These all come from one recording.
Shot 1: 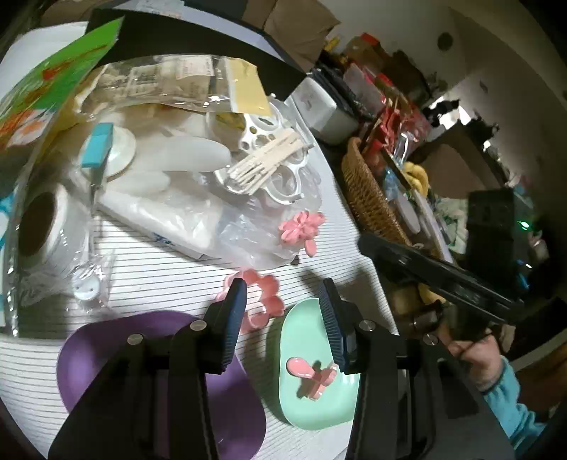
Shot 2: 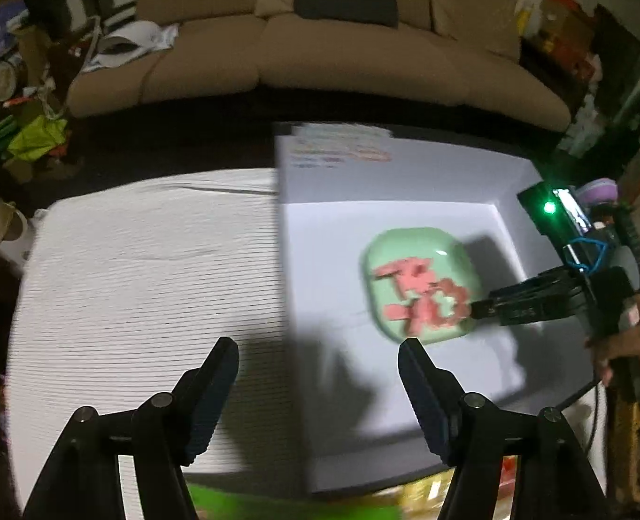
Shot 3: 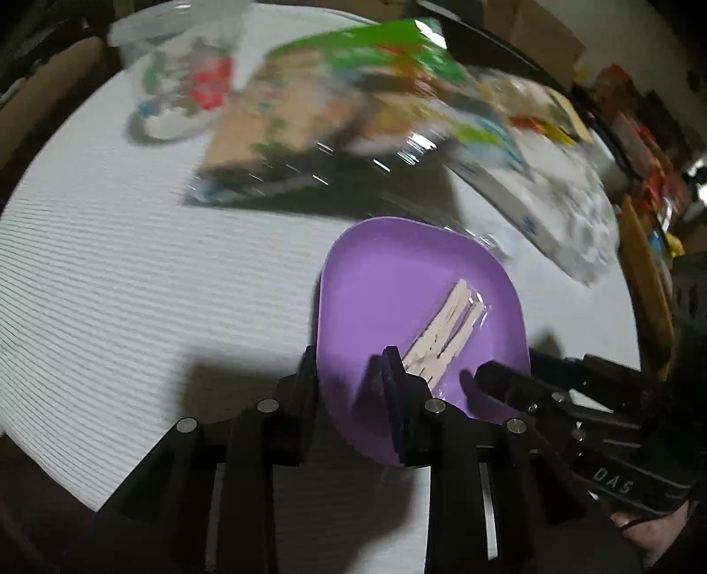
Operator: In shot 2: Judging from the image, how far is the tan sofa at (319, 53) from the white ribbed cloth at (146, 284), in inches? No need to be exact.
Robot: About 27 inches
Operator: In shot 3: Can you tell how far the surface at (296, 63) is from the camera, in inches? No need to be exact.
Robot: About 8 inches
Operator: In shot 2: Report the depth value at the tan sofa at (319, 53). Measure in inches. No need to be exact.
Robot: About 24 inches
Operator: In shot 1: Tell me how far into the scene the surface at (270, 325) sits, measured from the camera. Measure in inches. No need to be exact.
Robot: About 7 inches
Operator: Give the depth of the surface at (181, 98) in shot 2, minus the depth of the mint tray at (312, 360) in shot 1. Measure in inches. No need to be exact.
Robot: 17 inches
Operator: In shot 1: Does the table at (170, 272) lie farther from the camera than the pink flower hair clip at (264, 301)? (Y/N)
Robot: N
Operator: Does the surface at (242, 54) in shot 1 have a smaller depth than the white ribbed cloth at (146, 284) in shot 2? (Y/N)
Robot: Y
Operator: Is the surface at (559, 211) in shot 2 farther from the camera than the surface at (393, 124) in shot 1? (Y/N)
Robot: N
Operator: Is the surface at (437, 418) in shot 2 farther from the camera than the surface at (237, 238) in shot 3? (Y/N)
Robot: N
